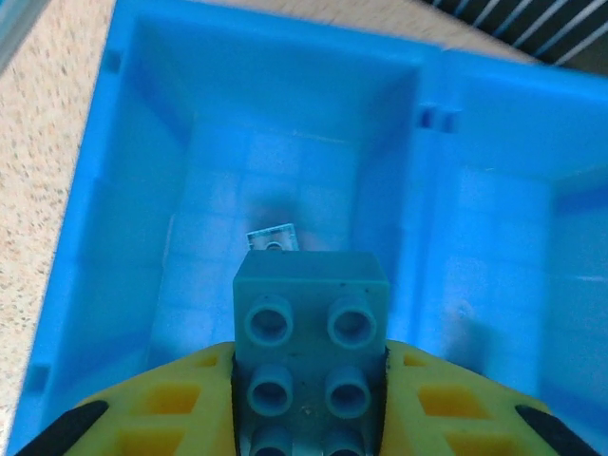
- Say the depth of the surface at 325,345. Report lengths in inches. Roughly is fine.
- around 3 in
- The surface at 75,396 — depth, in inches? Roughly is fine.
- around 6 in
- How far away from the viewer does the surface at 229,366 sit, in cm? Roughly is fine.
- around 8 cm
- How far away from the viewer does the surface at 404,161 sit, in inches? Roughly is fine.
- around 7 in
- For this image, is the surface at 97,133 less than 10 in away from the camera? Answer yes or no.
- yes
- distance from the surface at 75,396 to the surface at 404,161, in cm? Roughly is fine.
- around 18 cm
